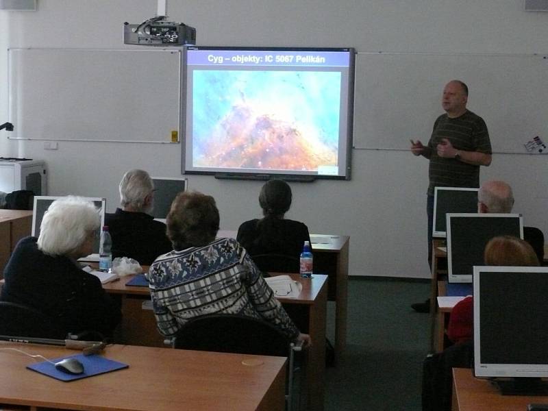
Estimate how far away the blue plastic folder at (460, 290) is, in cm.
396.7
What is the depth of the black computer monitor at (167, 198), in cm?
546.1
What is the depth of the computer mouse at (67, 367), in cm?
242.4
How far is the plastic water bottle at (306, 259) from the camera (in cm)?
411.7
